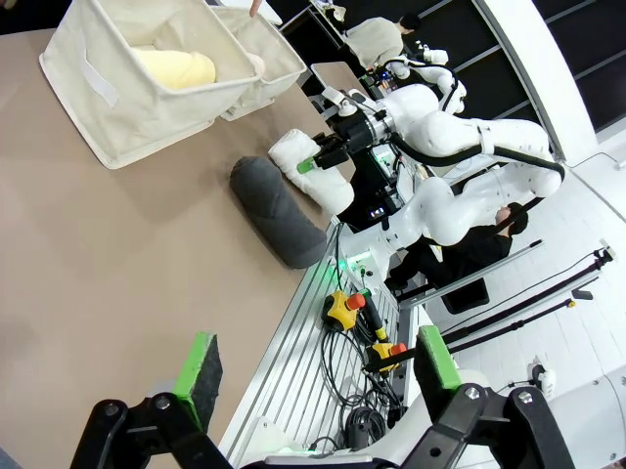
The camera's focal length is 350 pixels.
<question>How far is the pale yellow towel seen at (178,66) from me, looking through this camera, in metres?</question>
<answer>Estimated at 0.47 metres.</answer>
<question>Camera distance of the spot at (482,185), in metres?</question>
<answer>The depth is 0.86 metres.</answer>
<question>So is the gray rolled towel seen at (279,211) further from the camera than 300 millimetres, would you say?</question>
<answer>Yes.</answer>
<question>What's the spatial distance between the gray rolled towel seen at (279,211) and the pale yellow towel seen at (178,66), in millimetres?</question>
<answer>About 279 millimetres, straight-line.</answer>
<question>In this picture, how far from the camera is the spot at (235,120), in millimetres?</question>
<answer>That's 683 millimetres.</answer>
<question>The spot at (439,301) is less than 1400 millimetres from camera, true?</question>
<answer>No.</answer>
